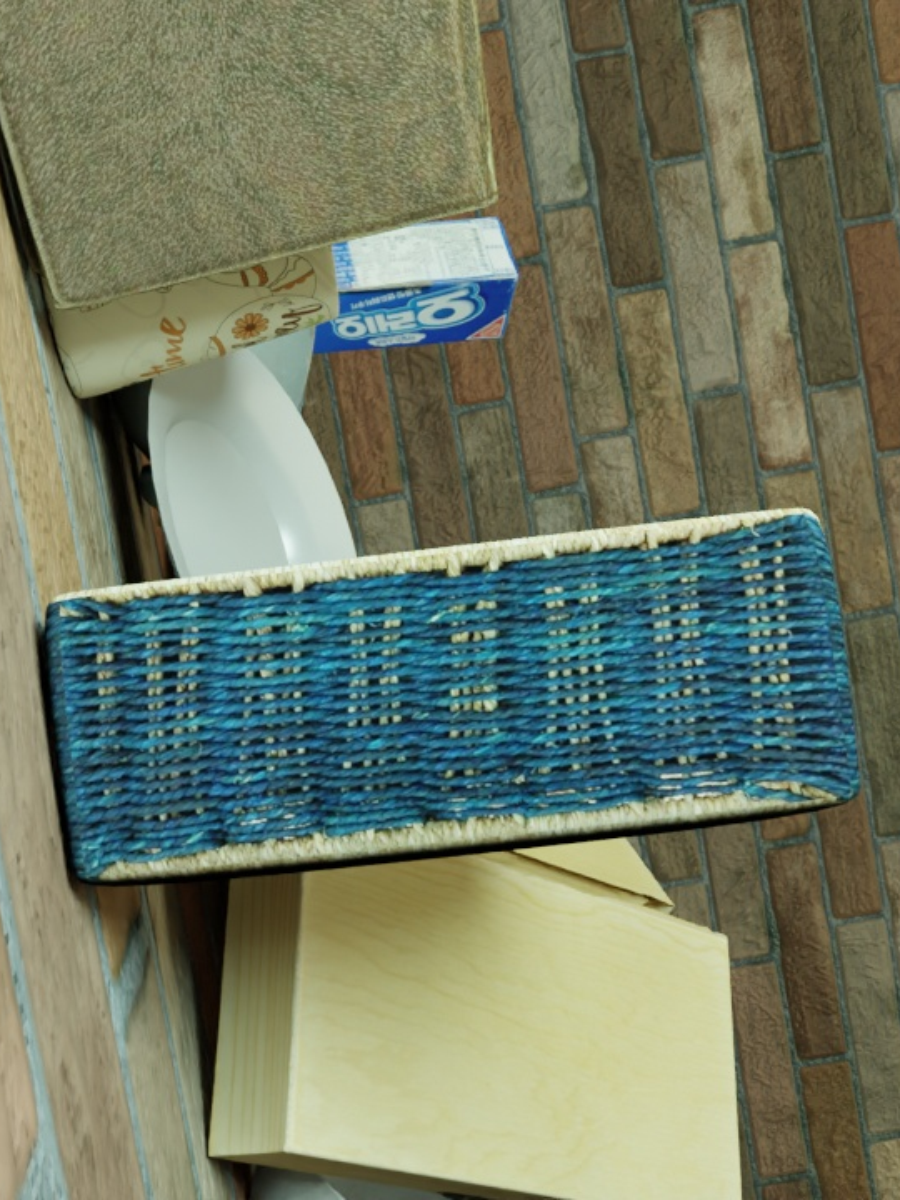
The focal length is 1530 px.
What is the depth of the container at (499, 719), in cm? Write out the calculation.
Opposite edges: (52, 744), (848, 652)
True span: about 21.9 cm
Span in the image = sqrt((848 - 52)^2 + (744 - 652)^2) = 801 px
Distance = focal length * true span / span in the image = 1530 * 21.9 / 801 = 41.8 cm
